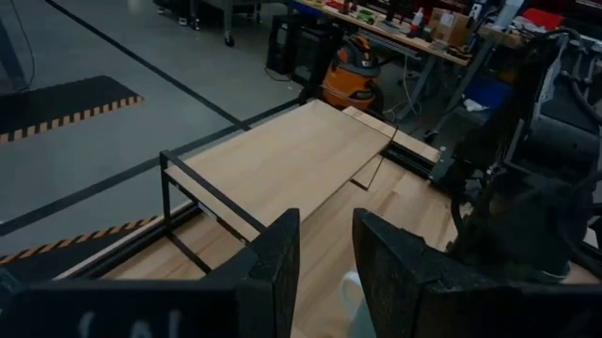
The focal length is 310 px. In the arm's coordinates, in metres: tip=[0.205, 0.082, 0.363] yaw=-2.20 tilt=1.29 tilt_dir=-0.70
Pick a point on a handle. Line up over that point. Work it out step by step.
Handle: pixel (348, 304)
Going straight down, the gripper lands: below the picture
Gap right in the picture ≈ 0.146 m
Gap up in the picture ≈ 0.182 m
Picture right, in the arm's axes = (cos(yaw), sin(yaw)) = (cos(-2.20), sin(-2.20)) = (-0.589, -0.808)
Picture up, in the arm's axes = (-sin(yaw), cos(yaw)) = (0.808, -0.589)
Move = gap right × picture right + gap up × picture up = 0.146 × (-0.589, -0.808) + 0.182 × (0.808, -0.589) = (0.061, -0.225) m
Goal = tip + move = (0.205, 0.082) + (0.061, -0.225) = (0.266, -0.143) m
Distance to move = √(0.061² + (-0.225)²) = 0.233 m
Already lined up (within 0.02 m)? 0.233 ≥ 0.02, so no
